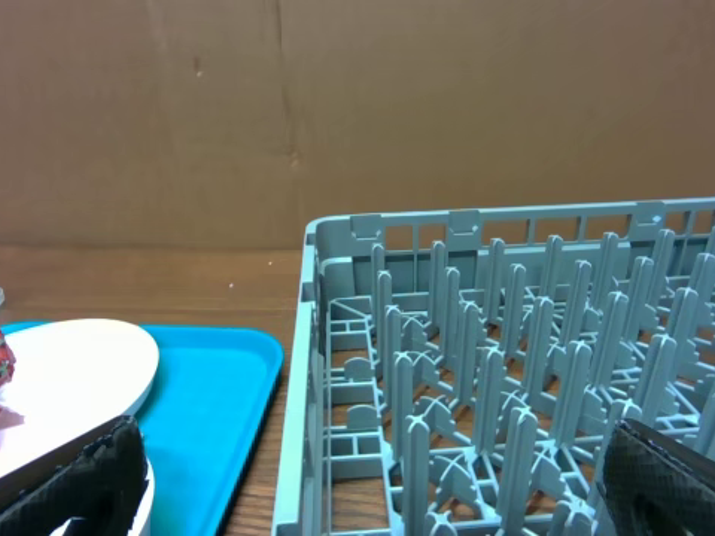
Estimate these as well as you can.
What's the distance from my viewpoint to the spot at pixel <665, 447>? Reply in plain English.
77 mm or so.
Could you figure out which of the spot at pixel <468, 489> and the spot at pixel <682, 87> is farther away? Reply in plain English.
The spot at pixel <682, 87> is further.
depth from camera for the spot at pixel <195, 64>
Reply in plain English.
Around 557 mm.
I need to know: is the spot at pixel <133, 297> over 1000 mm from the camera?
no
